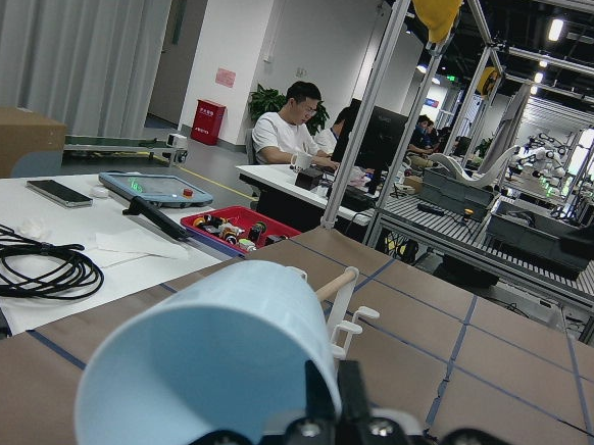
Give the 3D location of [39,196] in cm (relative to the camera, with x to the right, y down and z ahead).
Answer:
(-64.3, -6.5, 118.9)

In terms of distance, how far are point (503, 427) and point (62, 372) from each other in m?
0.62

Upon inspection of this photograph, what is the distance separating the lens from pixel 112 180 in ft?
4.53

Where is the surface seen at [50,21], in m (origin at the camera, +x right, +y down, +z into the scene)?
(-1.802, -1.468, 3.467)

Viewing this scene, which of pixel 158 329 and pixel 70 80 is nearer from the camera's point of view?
pixel 158 329

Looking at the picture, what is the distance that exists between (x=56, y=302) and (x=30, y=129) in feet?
7.80

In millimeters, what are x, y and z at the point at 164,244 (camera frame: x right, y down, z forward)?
(-318, 53, 1147)

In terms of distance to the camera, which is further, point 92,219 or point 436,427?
point 92,219

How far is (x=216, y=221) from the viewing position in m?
1.29

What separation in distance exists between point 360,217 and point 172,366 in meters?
1.80

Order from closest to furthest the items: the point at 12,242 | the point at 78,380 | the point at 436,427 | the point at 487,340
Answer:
the point at 78,380 < the point at 436,427 < the point at 12,242 < the point at 487,340

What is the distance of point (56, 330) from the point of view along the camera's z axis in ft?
2.00

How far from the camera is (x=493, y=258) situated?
5.668ft

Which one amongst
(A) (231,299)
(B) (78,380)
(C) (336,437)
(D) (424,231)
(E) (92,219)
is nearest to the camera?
(C) (336,437)

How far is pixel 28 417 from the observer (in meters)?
0.47

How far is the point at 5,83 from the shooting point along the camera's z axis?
3.35 metres

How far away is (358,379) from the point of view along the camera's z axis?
14.3cm

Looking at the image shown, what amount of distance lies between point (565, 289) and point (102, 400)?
5.860 ft

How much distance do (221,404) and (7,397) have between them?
41.1cm

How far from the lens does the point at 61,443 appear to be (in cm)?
45.9

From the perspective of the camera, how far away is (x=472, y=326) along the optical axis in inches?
41.52

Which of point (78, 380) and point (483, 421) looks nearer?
point (78, 380)

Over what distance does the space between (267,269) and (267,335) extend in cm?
3.3
